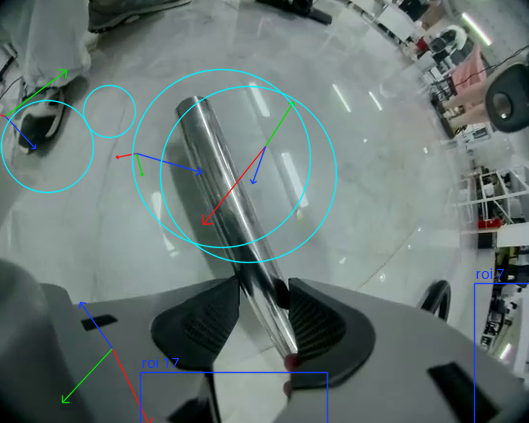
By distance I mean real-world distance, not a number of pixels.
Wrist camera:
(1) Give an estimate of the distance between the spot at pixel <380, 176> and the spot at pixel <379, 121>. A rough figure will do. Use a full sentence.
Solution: A straight line from the spot at pixel <380, 176> to the spot at pixel <379, 121> would be 0.11 m long.
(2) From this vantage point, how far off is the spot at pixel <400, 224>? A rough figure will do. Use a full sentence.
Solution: The spot at pixel <400, 224> lies at roughly 0.20 m from the camera.
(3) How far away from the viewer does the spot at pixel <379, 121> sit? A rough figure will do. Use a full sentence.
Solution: From the lens, the spot at pixel <379, 121> is about 0.20 m away.
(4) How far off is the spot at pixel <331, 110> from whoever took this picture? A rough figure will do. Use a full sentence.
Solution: The z-distance from the camera to the spot at pixel <331, 110> is 0.18 m.
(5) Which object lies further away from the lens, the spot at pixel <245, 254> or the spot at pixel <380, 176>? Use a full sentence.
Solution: Of the two, the spot at pixel <245, 254> and the spot at pixel <380, 176>, the farther is the spot at pixel <380, 176>.
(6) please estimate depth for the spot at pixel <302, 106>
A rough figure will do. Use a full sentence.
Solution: The photo places the spot at pixel <302, 106> at a depth of 0.17 m.
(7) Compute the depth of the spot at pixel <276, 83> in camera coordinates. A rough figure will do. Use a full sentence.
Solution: The spot at pixel <276, 83> lies at roughly 0.16 m from the camera.
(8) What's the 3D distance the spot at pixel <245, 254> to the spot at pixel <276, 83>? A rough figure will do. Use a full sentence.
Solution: The straight-line distance between the spot at pixel <245, 254> and the spot at pixel <276, 83> is 0.22 m.
